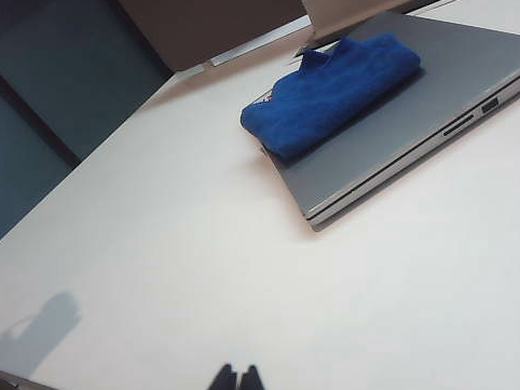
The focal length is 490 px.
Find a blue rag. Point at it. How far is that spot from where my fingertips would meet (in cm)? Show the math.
Where the fingertips would meet: pixel (240, 386), depth ≈ 9.6 cm
Blue rag: pixel (317, 98), depth ≈ 47.9 cm
Forward = object depth - fingertip depth = 47.9 - 9.6 = 38.3 cm
Right of the fingertips ≈ 3.9 cm
Down from the fingertips ≈ -13.1 cm
Straight-line distance = sqrt(forward^2 + right^2 + down^2) = sqrt(38.3^2 + 3.9^2 + (-13.1)^2) = 40.7 cm
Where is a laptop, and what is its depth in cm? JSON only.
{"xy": [476, 67], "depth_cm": 39.6}
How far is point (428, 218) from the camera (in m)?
0.323
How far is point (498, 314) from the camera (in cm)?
24.2
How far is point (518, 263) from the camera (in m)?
0.259
